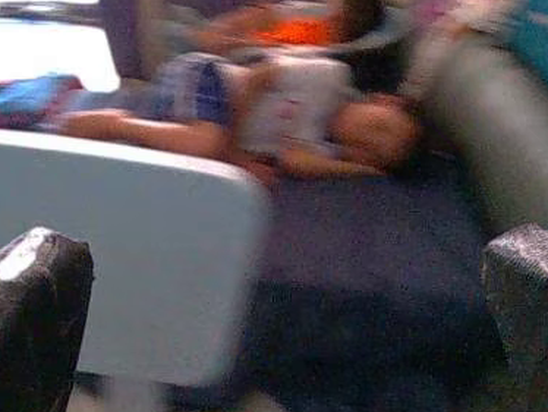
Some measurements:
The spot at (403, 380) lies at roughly 0.984 m from the camera.
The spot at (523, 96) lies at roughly 1.050 m from the camera.
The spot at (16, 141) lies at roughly 0.407 m from the camera.
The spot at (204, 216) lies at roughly 0.414 m from the camera.
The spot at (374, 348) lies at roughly 0.961 m from the camera.
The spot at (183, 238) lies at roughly 0.422 m from the camera.
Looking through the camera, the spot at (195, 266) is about 0.430 m away.
